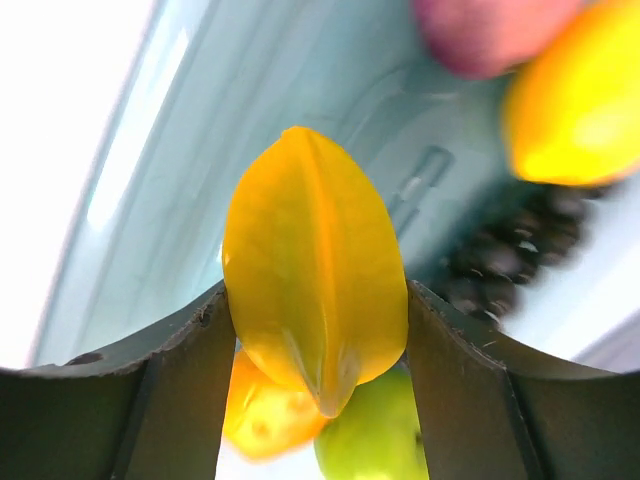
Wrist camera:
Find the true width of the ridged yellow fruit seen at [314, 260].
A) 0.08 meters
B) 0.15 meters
A

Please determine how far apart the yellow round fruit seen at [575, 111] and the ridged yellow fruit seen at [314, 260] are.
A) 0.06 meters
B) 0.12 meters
B

